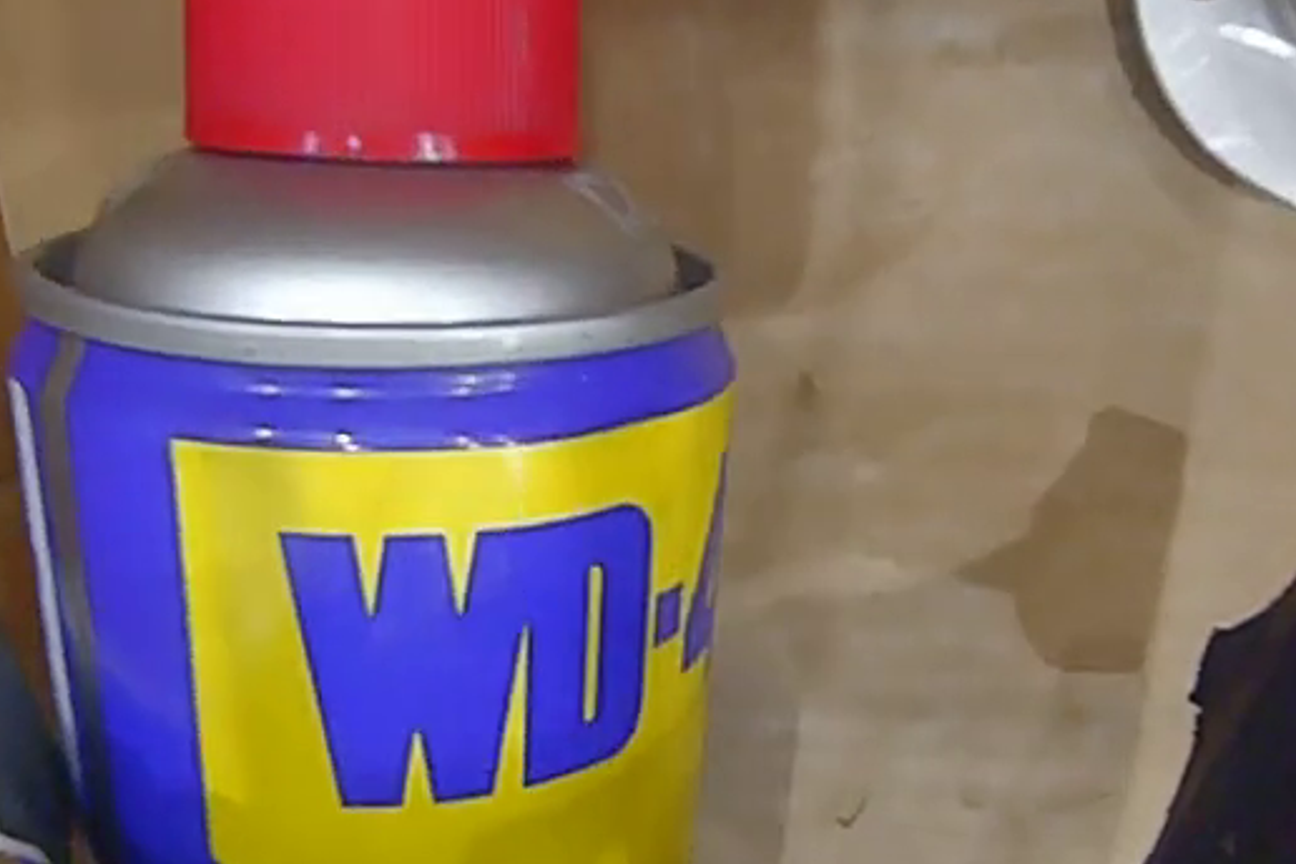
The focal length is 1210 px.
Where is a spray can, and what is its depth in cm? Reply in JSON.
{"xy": [365, 403], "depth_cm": 8.2}
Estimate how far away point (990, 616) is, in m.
0.145
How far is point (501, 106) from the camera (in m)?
0.088
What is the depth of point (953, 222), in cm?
12.8
